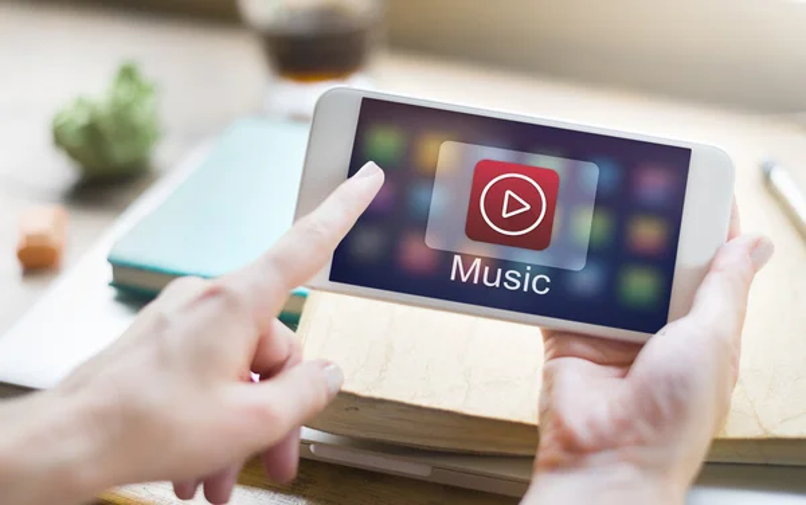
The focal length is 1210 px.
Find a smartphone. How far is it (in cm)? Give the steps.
Location: (519, 214)
Edges: (301, 181), (716, 246)
Size in the image = sqrt((716 - 301)^2 + (246 - 181)^2) = 420 px
Actual size: about 14.5 cm
Depth = focal length * actual size / size in the image = 1210 * 14.5 / 420 = 41.8 cm
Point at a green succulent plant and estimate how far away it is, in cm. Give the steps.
Location: (112, 126)
Edges: (74, 160), (155, 86)
Size in the image = sqrt((155 - 74)^2 + (160 - 86)^2) = 110 px
Actual size: about 5.1 cm
Depth = focal length * actual size / size in the image = 1210 * 5.1 / 110 = 56.1 cm
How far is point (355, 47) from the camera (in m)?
0.607
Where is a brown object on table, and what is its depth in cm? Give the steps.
Location: (42, 237)
Edges: (34, 269), (51, 206)
Size in the image = sqrt((51 - 34)^2 + (269 - 206)^2) = 65 px
Actual size: about 2.8 cm
Depth = focal length * actual size / size in the image = 1210 * 2.8 / 65 = 52.1 cm
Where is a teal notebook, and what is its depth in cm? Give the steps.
Location: (220, 212)
Edges: (126, 290), (306, 137)
Size in the image = sqrt((306 - 126)^2 + (290 - 137)^2) = 236 px
Actual size: about 9.9 cm
Depth = focal length * actual size / size in the image = 1210 * 9.9 / 236 = 50.8 cm
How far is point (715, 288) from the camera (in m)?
0.400
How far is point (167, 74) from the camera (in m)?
0.669
